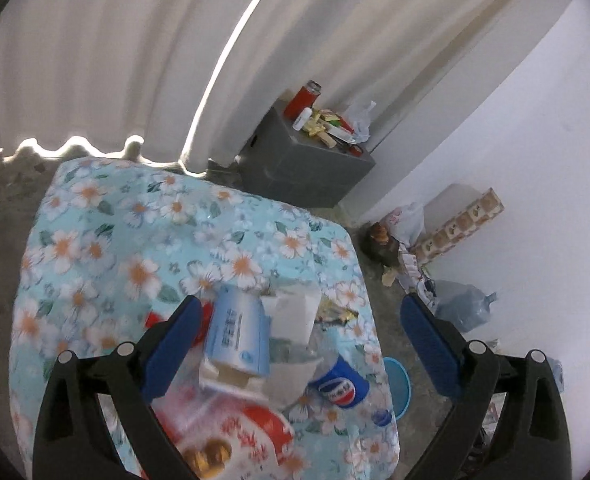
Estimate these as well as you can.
**How much extra distance from the camera does pixel [210, 218] have compared with pixel [213, 323]? (in m)**
0.139 m

**Find the distance between pixel [303, 300] and the camera. (in m)**
0.316 m

**Which one is closer to the lens, pixel [178, 333] or pixel [476, 311], in this image?**
pixel [178, 333]

**What's the distance to pixel [484, 267] from the camera position? (in m)**
1.288 m

**Has pixel [404, 265] got more than 0.82 m of space between it and the camera? Return a boolean.**
true

